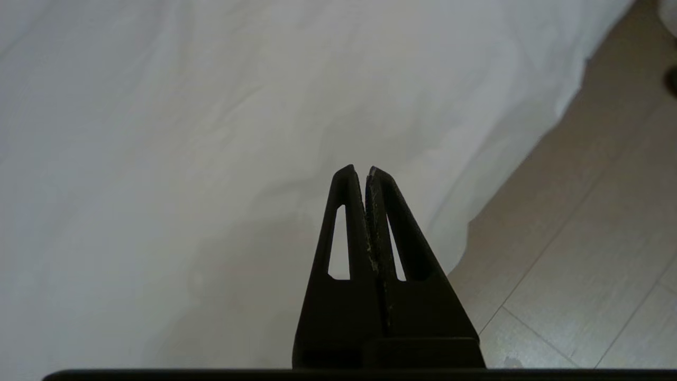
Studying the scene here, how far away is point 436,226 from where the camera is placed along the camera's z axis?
336 millimetres

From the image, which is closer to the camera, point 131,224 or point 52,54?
point 131,224

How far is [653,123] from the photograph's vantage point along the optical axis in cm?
82.9

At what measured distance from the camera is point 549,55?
0.360 m

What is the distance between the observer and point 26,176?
0.986ft

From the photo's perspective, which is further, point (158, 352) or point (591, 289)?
point (591, 289)

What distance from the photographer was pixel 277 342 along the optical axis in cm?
28.6

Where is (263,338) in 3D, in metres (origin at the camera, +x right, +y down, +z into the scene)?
(-0.063, 0.120, 0.281)

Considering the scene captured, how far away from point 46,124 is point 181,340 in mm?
242

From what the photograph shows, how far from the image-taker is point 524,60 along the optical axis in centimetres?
33.9

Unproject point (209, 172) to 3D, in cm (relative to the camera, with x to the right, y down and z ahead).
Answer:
(-10.9, -1.8, 28.3)

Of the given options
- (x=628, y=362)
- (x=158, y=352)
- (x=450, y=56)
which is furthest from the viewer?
(x=628, y=362)

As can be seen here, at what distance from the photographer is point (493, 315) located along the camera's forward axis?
0.754 meters

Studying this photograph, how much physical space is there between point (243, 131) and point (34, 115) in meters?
0.215

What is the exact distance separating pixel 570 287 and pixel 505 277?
0.464 feet

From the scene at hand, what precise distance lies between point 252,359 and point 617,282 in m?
0.837

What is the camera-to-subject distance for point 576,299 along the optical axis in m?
0.748

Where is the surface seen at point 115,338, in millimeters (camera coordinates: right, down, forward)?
(-174, 112, 262)

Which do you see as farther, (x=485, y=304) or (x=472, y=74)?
(x=485, y=304)

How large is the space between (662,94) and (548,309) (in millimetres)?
617

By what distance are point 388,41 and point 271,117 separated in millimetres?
126

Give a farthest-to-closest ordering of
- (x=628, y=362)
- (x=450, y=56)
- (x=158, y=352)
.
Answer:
(x=628, y=362), (x=450, y=56), (x=158, y=352)

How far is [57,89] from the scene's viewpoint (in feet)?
1.092
